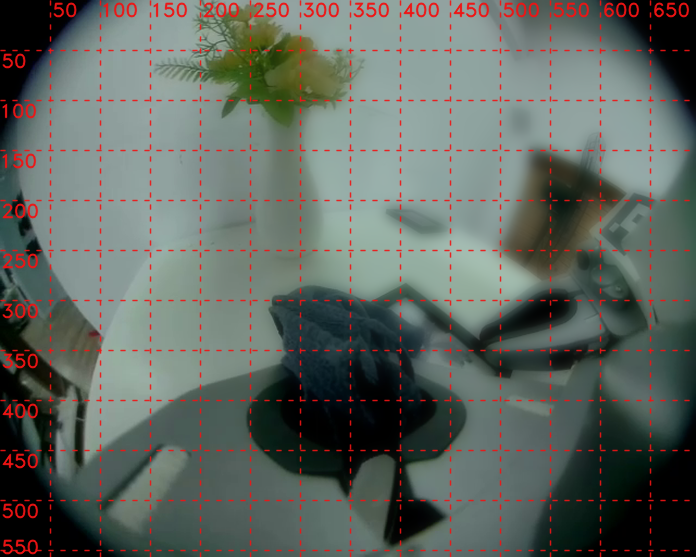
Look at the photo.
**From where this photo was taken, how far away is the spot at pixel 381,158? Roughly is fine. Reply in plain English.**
Relative to the camera, the spot at pixel 381,158 sits at a depth of 416 millimetres.

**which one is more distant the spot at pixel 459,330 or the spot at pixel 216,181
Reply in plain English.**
Of the spot at pixel 459,330 and the spot at pixel 216,181, the one sitting further away is the spot at pixel 216,181.

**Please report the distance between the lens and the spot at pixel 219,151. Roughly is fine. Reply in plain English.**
The distance from the camera to the spot at pixel 219,151 is 227 millimetres.

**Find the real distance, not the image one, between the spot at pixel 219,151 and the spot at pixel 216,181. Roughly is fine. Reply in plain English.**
Between the spot at pixel 219,151 and the spot at pixel 216,181, the distance is 61 millimetres.

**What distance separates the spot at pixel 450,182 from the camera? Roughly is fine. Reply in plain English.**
The camera is separated from the spot at pixel 450,182 by 629 millimetres.

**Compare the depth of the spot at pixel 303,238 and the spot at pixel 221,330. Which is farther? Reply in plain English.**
Depth comparison of the spot at pixel 303,238 and the spot at pixel 221,330: the farther is the spot at pixel 303,238.

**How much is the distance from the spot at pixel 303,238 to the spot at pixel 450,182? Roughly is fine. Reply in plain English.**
The direct distance between the spot at pixel 303,238 and the spot at pixel 450,182 works out to 770 millimetres.

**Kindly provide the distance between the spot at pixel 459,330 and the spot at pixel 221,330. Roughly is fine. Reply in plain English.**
The Euclidean distance from the spot at pixel 459,330 to the spot at pixel 221,330 measures 241 millimetres.

